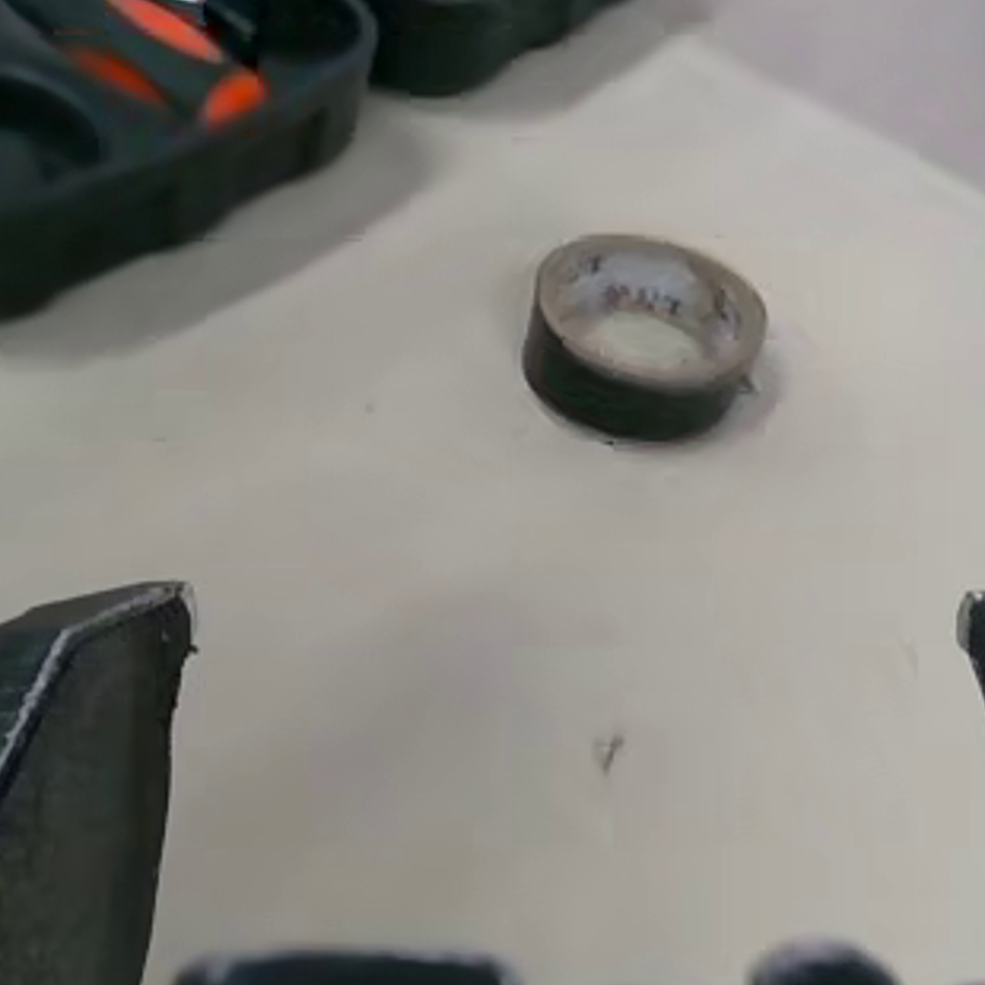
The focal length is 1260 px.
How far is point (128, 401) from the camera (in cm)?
23.1
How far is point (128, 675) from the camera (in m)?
0.086
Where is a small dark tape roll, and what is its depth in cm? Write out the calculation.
Position in the image: (608, 278)
Edges: (533, 318), (754, 362)
Apparent size = √((754 - 533)² + (362 - 318)²) = 225 px
Physical size ≈ 4.6 cm
Distance = focal length × physical size / apparent size = 1260 × 4.6 / 225 = 25.8 cm
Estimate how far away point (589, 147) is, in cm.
31.9
